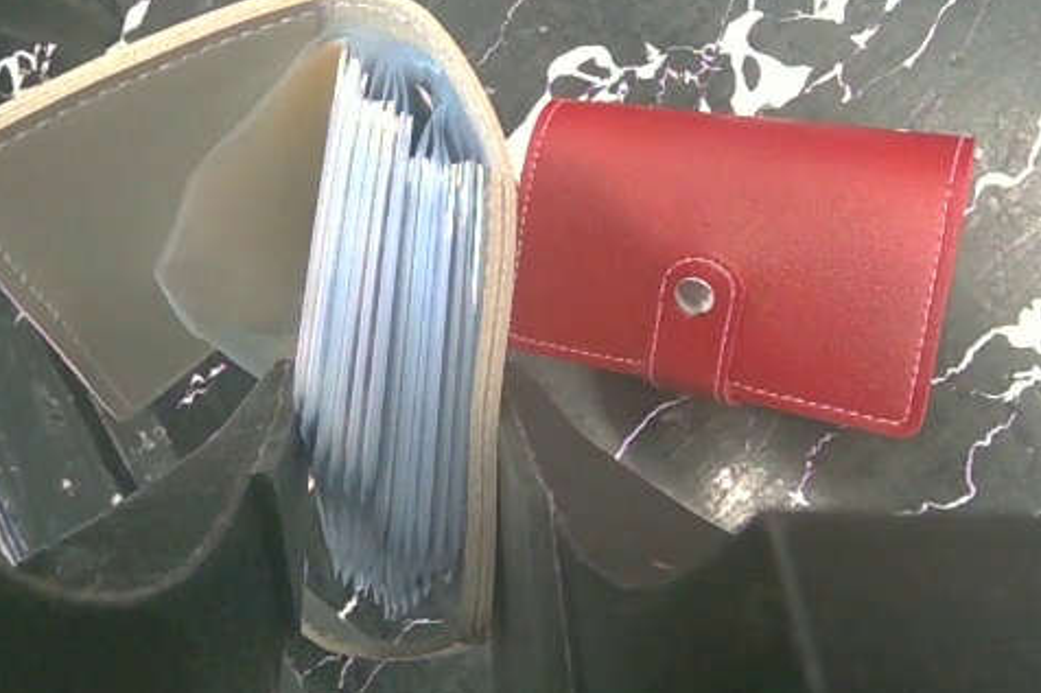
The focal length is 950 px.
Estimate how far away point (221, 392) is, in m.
0.347
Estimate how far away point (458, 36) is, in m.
0.306
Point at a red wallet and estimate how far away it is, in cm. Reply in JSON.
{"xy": [744, 263], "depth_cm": 22.3}
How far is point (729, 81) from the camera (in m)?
0.261
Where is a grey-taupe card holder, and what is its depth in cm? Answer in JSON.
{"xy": [121, 208], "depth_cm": 14.5}
